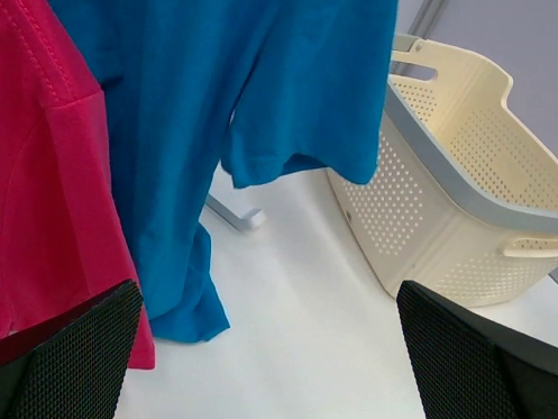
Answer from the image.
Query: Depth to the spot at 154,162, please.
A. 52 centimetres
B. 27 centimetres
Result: B.
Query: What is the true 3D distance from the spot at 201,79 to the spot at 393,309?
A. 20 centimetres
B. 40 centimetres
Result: B.
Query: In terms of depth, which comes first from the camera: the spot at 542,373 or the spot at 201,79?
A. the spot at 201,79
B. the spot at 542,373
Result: B.
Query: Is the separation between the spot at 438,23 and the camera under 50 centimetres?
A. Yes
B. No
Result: B.
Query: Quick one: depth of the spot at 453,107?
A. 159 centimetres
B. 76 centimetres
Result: B.
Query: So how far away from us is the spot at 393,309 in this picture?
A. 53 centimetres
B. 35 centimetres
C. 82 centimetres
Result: A.
